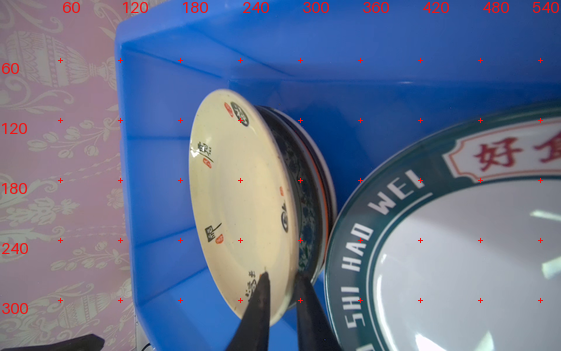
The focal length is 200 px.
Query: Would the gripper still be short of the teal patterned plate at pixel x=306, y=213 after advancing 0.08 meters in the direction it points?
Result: no
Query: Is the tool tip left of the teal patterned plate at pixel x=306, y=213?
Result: yes
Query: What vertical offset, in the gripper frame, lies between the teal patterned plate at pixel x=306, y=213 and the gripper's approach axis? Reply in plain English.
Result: Moving 0.011 meters up aligns it.
